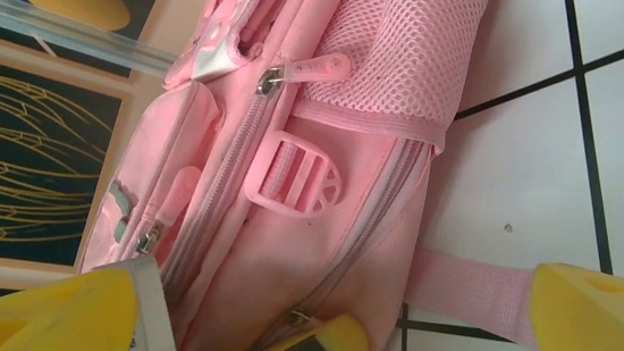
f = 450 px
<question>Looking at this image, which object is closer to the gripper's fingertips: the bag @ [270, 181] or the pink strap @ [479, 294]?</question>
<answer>bag</answer>
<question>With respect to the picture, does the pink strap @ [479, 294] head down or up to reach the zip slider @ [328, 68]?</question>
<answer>up</answer>
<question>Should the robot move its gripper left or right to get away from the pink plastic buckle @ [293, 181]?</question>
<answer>right</answer>
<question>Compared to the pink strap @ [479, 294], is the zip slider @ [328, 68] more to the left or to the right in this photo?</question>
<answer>left</answer>
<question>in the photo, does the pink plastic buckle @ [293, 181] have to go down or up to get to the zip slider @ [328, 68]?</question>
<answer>up</answer>
